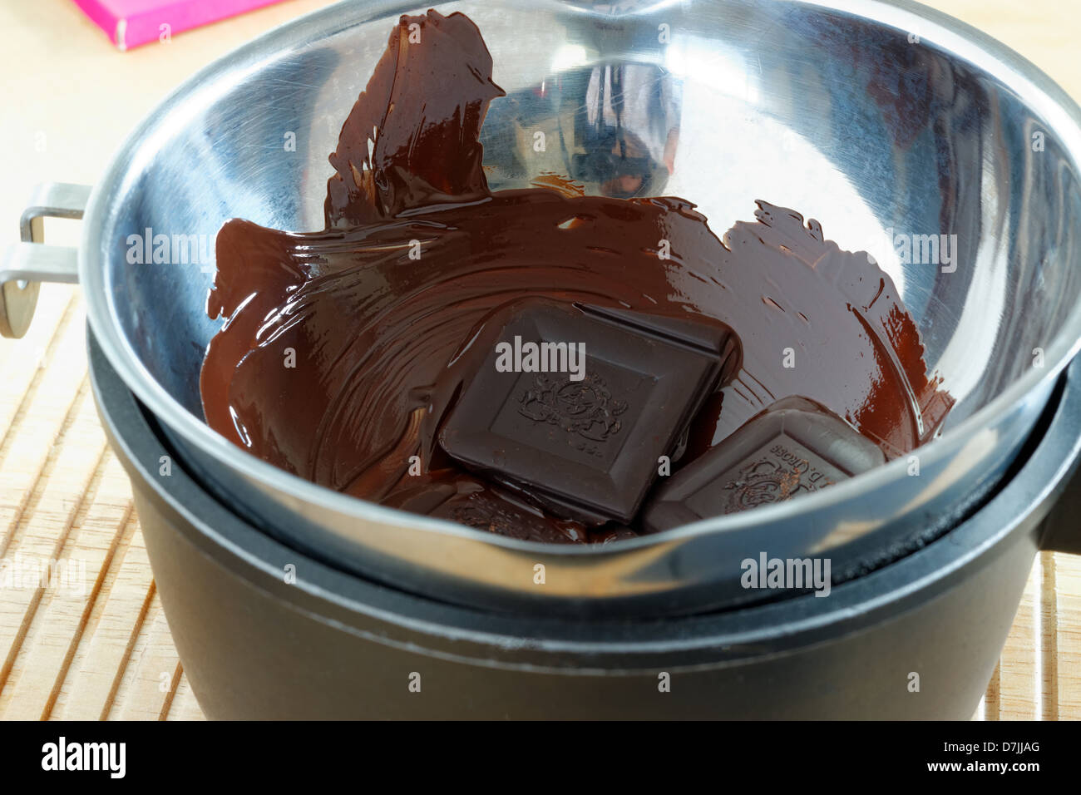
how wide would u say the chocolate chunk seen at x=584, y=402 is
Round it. I'd say 4 cm.
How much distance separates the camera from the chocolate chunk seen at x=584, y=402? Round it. Looks like 33 cm.
